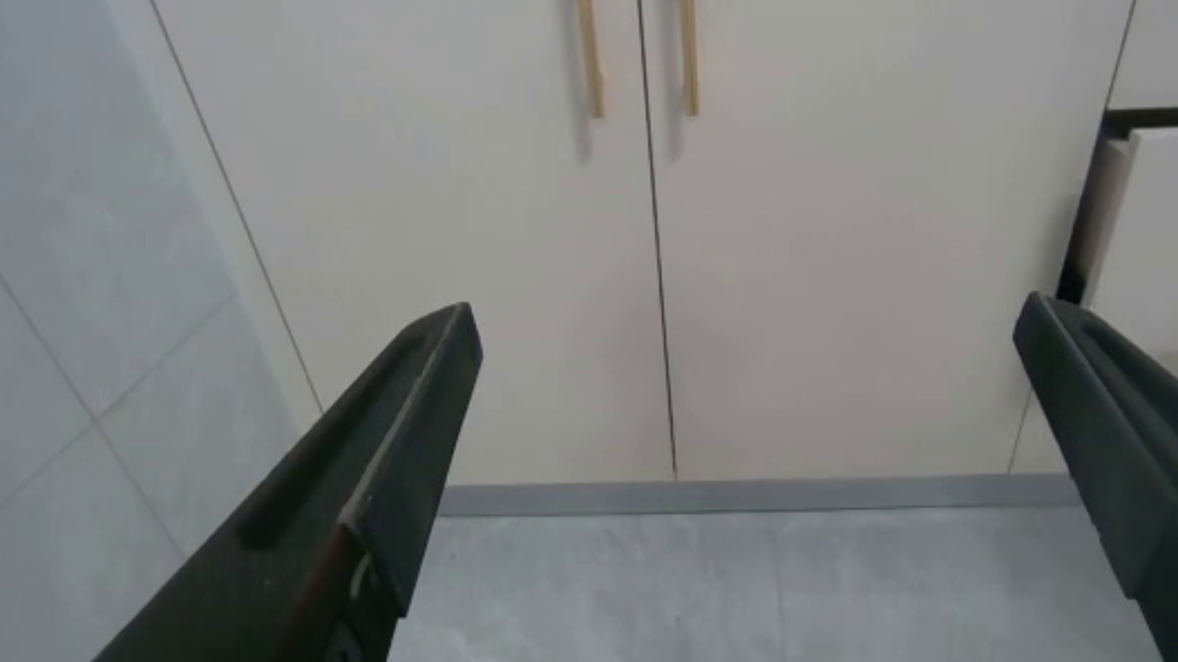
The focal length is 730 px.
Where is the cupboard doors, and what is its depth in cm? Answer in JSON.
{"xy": [881, 168], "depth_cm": 66.4}
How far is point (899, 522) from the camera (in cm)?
96.9
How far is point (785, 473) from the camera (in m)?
0.90
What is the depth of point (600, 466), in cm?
88.8
